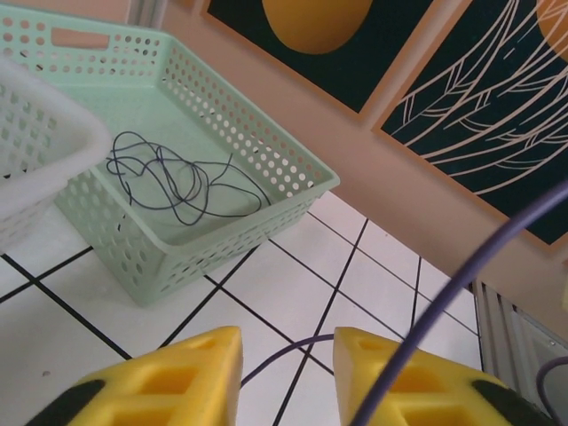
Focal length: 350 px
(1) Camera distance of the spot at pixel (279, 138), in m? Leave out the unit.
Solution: 0.440
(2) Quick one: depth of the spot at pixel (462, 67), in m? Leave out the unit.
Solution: 0.476
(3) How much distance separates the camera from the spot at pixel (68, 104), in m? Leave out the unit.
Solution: 0.237
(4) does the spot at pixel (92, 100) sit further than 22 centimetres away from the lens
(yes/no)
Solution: Yes.
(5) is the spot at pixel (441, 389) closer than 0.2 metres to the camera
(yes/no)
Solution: Yes.
